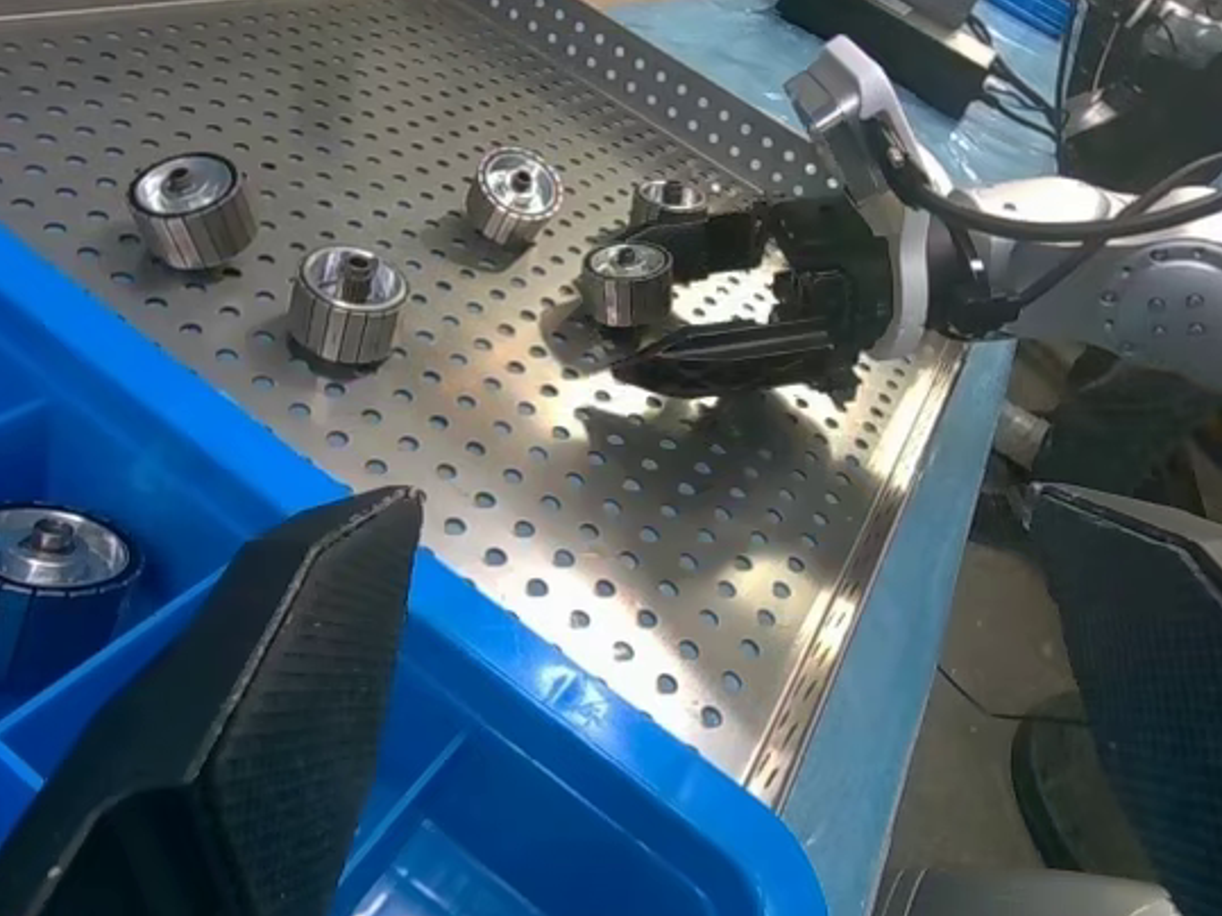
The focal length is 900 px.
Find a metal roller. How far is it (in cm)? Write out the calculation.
Location: (189, 200)
Edges: (170, 157), (218, 265)
Span in the image = sqrt((218 - 170)^2 + (265 - 157)^2) = 118 px
Actual span ≈ 3.8 cm
Depth = focal length * actual span / span in the image = 900 * 3.8 / 118 = 29.0 cm
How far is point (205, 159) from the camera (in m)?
0.29
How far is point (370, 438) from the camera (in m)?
0.27
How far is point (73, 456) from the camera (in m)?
0.19
